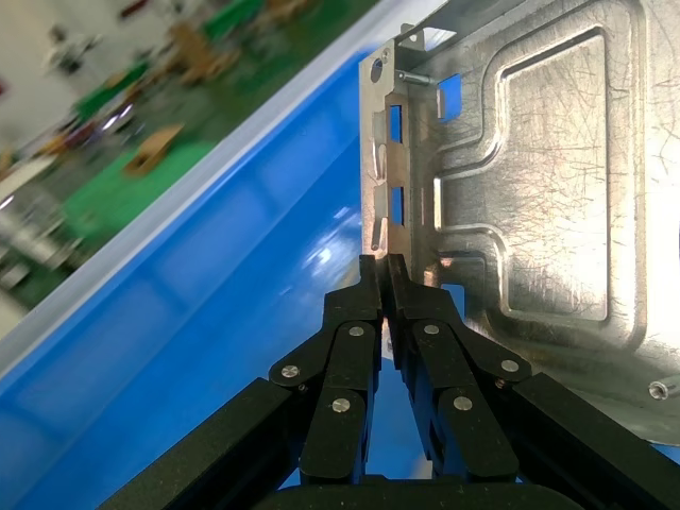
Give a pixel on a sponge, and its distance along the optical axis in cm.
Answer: Not visible.
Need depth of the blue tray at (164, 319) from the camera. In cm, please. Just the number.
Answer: 39
